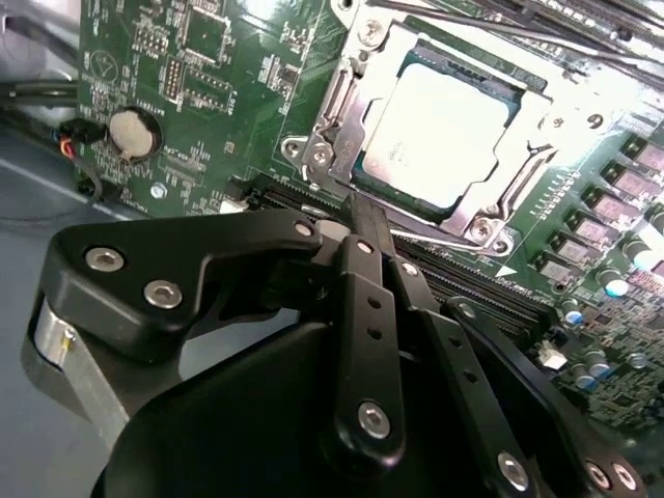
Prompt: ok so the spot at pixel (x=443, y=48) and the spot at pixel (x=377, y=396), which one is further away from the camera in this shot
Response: The spot at pixel (x=443, y=48).

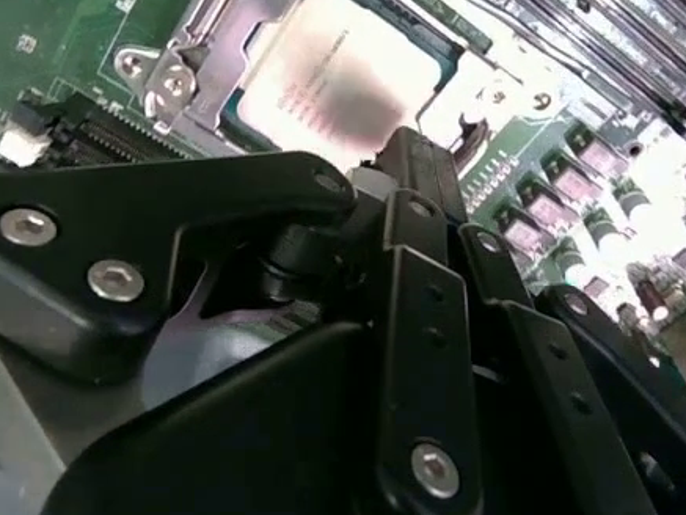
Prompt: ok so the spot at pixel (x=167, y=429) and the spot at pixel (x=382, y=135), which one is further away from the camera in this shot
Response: The spot at pixel (x=382, y=135).

